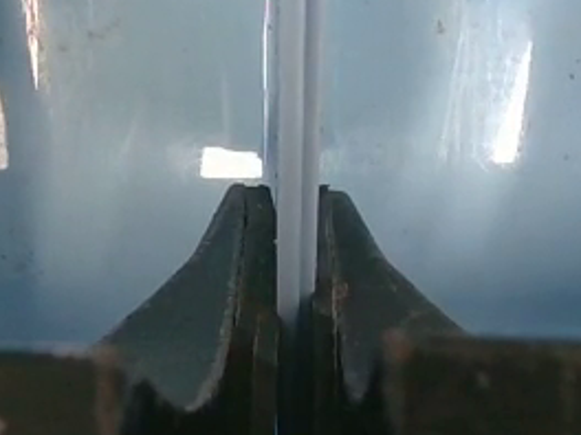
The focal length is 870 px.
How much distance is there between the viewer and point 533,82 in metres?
0.198

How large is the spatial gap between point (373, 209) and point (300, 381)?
107 millimetres

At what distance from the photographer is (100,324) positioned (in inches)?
8.72

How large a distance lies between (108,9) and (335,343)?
0.402ft

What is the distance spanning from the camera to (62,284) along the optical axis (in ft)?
0.708

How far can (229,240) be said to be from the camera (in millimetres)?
117

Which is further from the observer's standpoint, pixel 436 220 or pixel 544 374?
pixel 436 220

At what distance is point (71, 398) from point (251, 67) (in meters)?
0.163

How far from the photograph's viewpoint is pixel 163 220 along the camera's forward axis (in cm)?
21.0

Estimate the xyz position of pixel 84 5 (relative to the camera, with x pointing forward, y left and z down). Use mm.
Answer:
(184, 45, -46)

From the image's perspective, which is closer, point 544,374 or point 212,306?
point 544,374

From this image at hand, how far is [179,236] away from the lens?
0.697 ft

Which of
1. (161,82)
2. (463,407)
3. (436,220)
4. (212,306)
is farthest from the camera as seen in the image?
(436,220)

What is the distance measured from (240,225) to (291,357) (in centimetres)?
2.2

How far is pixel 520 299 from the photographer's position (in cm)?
22.7

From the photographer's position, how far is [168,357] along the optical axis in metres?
0.080

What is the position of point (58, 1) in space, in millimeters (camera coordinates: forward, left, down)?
(183, 50, -47)

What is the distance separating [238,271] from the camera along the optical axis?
0.105 metres

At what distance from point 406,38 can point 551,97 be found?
3.8 centimetres

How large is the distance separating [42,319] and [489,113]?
120 millimetres

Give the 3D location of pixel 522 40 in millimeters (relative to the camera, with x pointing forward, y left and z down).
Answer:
(193, -53, -40)

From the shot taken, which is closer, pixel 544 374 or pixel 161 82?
pixel 544 374

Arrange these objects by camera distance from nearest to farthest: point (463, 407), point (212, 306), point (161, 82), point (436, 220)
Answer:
point (463, 407), point (212, 306), point (161, 82), point (436, 220)
